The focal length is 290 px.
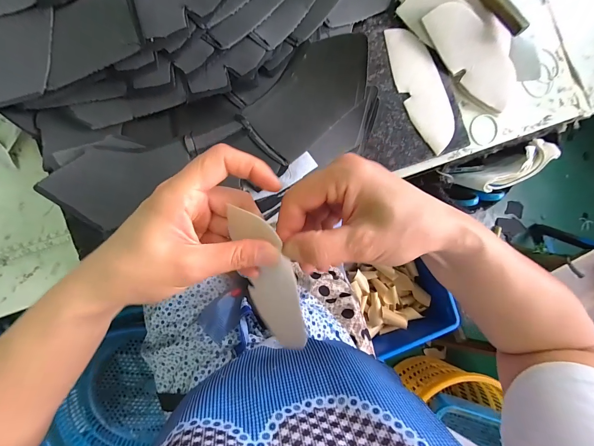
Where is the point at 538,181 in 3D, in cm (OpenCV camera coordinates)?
(112.0, -19.2, 132.0)

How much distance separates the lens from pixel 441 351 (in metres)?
1.199

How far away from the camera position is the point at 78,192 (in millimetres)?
277

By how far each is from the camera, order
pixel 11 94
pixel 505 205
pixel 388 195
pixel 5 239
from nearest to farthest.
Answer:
pixel 388 195 → pixel 11 94 → pixel 5 239 → pixel 505 205

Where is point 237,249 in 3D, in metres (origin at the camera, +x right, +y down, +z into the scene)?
(-0.041, 0.018, 0.193)

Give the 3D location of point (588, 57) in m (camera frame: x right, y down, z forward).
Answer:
(0.458, -0.260, 0.448)

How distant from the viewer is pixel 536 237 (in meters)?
1.226

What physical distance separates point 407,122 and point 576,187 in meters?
1.468

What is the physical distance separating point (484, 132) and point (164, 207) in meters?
0.435

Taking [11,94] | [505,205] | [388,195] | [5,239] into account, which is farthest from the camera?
[505,205]

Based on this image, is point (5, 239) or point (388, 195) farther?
point (5, 239)

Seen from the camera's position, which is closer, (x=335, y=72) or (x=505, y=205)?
(x=335, y=72)

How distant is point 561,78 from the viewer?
420 millimetres

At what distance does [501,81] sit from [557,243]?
3.736ft

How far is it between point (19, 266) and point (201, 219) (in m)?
0.283

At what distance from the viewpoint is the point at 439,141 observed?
36.9cm

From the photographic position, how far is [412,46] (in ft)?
1.198

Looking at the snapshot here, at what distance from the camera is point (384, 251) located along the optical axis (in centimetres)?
18.5

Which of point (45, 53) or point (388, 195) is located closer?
point (388, 195)

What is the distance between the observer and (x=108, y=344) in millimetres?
943

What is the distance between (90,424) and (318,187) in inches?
47.45

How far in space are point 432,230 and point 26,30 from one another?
389mm

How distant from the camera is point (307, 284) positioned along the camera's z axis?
0.492 m
